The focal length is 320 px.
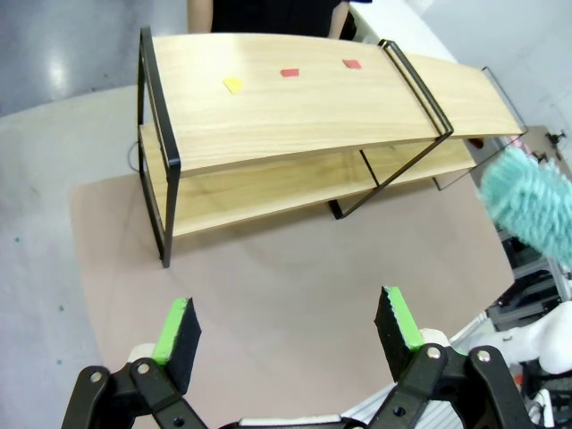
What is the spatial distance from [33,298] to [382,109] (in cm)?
145.6

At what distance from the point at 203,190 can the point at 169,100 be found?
19.2 centimetres

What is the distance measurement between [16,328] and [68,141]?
93.5cm

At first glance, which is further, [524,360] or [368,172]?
[524,360]

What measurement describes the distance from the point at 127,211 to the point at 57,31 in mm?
1915

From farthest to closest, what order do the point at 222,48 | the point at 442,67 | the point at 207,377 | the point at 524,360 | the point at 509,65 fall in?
1. the point at 509,65
2. the point at 524,360
3. the point at 442,67
4. the point at 207,377
5. the point at 222,48

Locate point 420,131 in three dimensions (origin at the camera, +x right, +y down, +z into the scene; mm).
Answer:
(200, -130, 443)

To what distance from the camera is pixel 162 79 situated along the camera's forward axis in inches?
12.34

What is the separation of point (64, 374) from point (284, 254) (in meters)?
1.129

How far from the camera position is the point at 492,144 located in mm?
2990

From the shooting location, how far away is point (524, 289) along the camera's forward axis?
178.5cm

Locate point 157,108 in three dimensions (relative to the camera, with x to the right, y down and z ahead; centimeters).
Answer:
(-12.0, -10.4, 27.6)

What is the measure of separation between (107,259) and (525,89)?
3049 millimetres

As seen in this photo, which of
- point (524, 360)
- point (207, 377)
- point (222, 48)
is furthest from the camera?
point (524, 360)

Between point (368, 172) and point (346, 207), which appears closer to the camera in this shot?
point (368, 172)

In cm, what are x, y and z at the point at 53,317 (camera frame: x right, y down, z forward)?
(-97.8, 41.3, 107.3)

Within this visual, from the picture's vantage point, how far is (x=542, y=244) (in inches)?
13.01

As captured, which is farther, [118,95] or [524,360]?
[118,95]

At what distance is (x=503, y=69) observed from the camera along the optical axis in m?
2.027

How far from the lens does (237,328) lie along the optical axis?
57.9 cm

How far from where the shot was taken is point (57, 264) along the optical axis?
1155 millimetres

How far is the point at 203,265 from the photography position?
0.601m

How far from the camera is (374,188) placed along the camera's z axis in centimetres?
61.0
